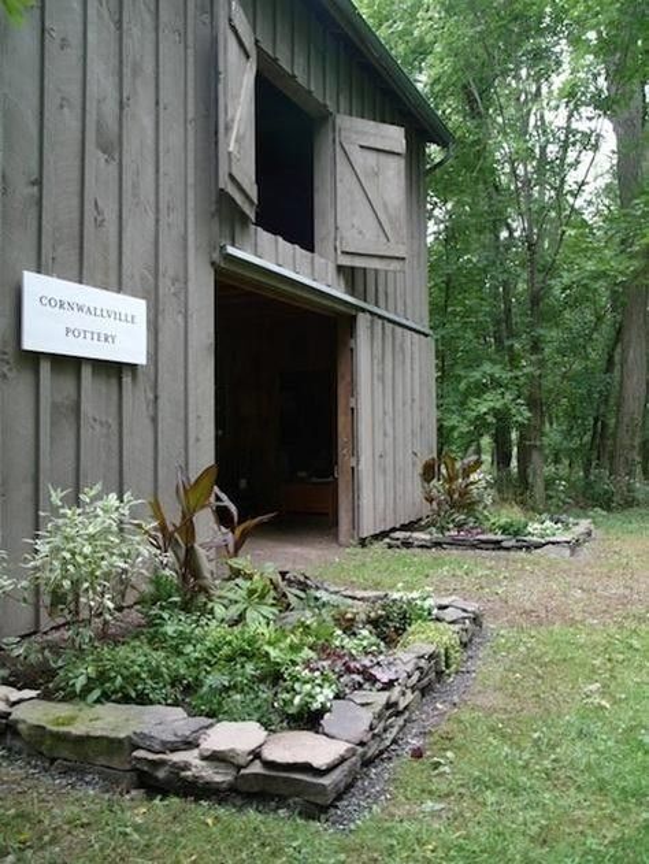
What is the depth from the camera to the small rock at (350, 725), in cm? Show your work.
Edges: (322, 719), (371, 733)
Physical size parallel to the image plane ≈ 17.8 cm
Size in pixels = √((371 − 322)² + (733 − 719)²) = 51 px
Focal length ≈ 720 px
Distance from the camera = focal length × physical size ÷ size in pixels = 720 × 17.8 ÷ 51 = 251.3 cm
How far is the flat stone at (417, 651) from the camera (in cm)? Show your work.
Edges: (400, 648), (436, 651)
Physical size parallel to the image plane ≈ 17.0 cm
Size in pixels = √((436 − 400)² + (651 − 648)²) = 36 px
Distance from the camera = focal length × physical size ÷ size in pixels = 720 × 17.0 ÷ 36 = 340.0 cm
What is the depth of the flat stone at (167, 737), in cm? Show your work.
Edges: (131, 742), (214, 724)
Physical size parallel to the image plane ≈ 28.0 cm
Size in pixels = √((214 − 131)² + (742 − 724)²) = 85 px
Distance from the camera = focal length × physical size ÷ size in pixels = 720 × 28.0 ÷ 85 = 237.2 cm
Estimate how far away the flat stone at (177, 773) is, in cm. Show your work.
Edges: (132, 767), (237, 771)
Physical size parallel to the image plane ≈ 33.5 cm
Size in pixels = √((237 − 132)² + (771 − 767)²) = 105 px
Distance from the camera = focal length × physical size ÷ size in pixels = 720 × 33.5 ÷ 105 = 229.7 cm
